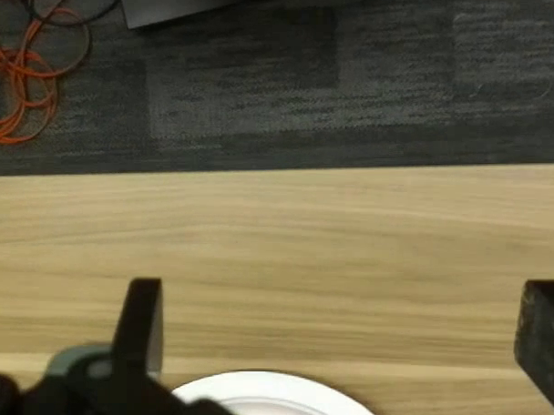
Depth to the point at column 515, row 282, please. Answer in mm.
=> 417 millimetres.
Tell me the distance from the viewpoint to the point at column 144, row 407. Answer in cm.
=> 10.0 centimetres.
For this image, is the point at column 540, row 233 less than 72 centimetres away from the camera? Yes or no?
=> Yes.
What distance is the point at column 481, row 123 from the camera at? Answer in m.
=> 1.471 metres.
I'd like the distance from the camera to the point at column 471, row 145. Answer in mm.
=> 1477 millimetres.
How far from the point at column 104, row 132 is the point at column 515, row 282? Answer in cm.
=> 123.2 centimetres.
